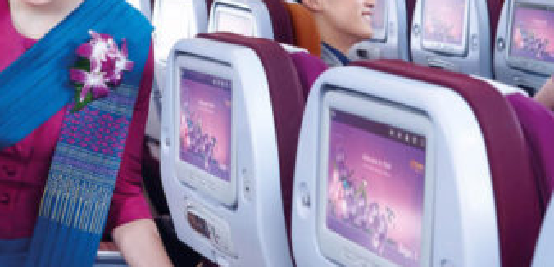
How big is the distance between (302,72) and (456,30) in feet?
12.8

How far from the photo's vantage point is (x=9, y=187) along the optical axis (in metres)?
2.00

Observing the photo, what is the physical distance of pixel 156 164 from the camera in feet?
13.9

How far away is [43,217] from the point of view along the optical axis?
1.98m

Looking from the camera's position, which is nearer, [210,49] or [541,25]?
[210,49]

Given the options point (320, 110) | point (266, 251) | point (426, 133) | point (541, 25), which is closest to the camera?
point (426, 133)

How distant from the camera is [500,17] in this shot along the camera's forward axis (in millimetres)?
5037

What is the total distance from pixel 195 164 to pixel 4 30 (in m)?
0.47

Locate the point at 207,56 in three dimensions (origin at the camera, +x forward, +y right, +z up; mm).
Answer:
(1916, -135, 150)

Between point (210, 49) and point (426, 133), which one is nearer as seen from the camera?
point (426, 133)

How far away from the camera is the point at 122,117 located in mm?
2029

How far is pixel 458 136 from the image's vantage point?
1258 mm

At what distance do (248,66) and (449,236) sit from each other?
641 mm

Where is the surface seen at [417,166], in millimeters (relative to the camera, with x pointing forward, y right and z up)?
(1345, 186, -43)

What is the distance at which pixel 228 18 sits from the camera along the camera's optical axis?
326 cm

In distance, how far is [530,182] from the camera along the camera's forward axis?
129cm

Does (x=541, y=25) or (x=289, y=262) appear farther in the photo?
(x=541, y=25)

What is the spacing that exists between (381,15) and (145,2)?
189 cm

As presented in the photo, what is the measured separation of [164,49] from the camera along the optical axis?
4567 millimetres

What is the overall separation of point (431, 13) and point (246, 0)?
3.00 meters

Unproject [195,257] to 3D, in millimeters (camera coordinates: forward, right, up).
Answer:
(4436, -364, -557)

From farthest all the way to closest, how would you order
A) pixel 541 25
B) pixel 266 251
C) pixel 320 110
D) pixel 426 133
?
1. pixel 541 25
2. pixel 266 251
3. pixel 320 110
4. pixel 426 133

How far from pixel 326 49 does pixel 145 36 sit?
1271mm
